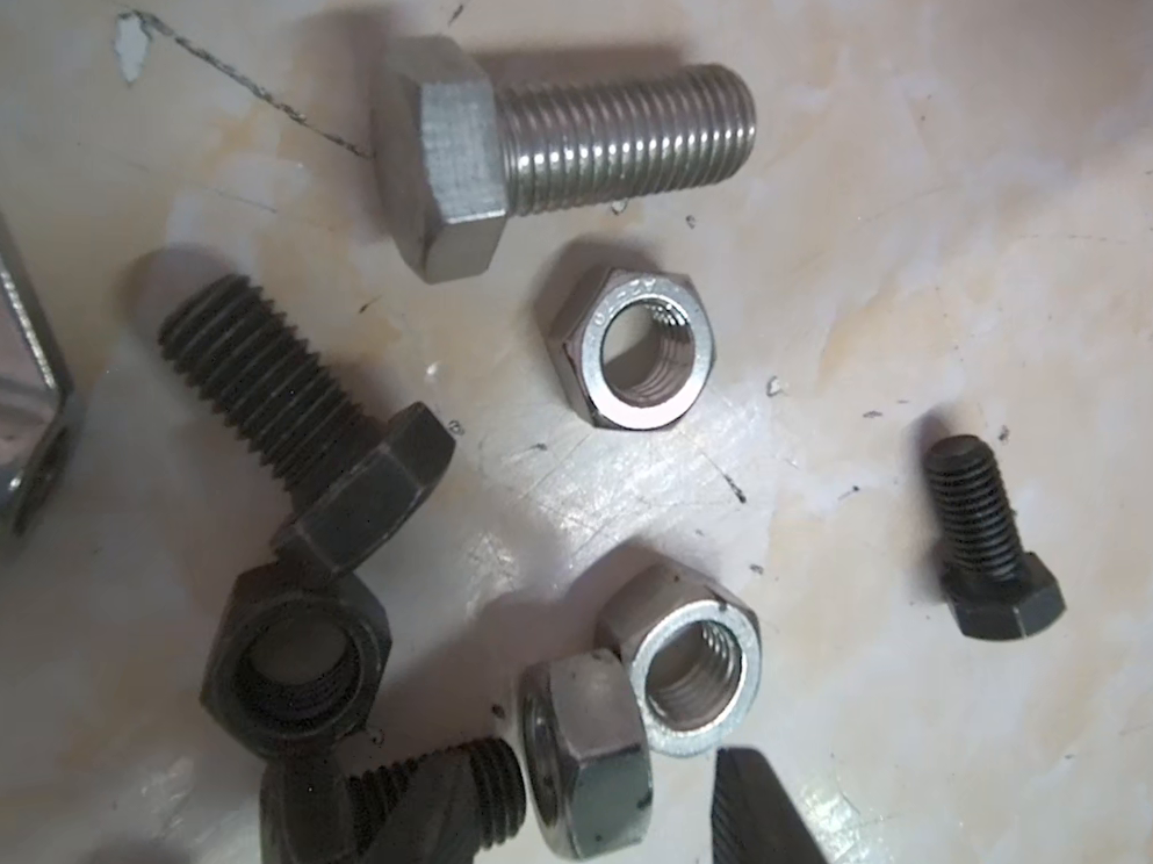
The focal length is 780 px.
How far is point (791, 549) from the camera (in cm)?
13.5
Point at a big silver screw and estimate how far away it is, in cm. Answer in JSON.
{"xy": [484, 152], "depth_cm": 8.3}
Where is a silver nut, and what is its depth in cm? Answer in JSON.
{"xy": [631, 389], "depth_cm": 11.7}
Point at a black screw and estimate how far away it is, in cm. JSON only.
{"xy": [360, 472], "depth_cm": 8.5}
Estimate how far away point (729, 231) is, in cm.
12.2
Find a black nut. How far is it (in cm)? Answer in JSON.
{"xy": [298, 656], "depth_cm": 9.9}
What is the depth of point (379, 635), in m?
0.099
